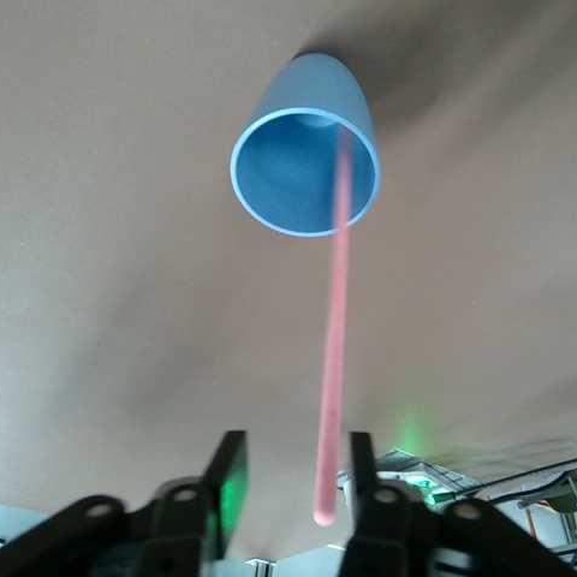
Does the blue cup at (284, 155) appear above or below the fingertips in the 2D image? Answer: above
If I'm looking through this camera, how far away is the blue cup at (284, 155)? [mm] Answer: 302
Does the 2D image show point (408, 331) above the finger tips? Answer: yes
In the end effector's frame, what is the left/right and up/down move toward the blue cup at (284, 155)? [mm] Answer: left 18; up 130
